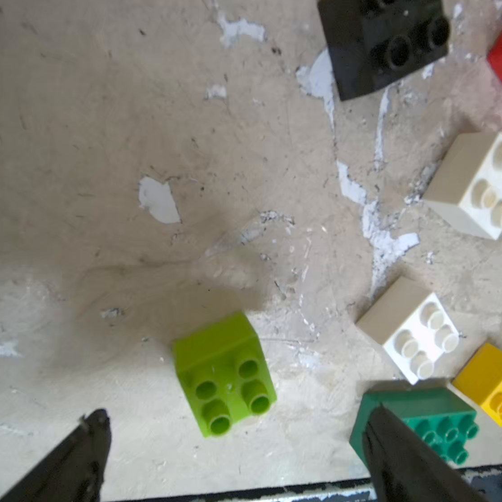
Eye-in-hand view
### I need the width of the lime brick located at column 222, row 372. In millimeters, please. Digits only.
31

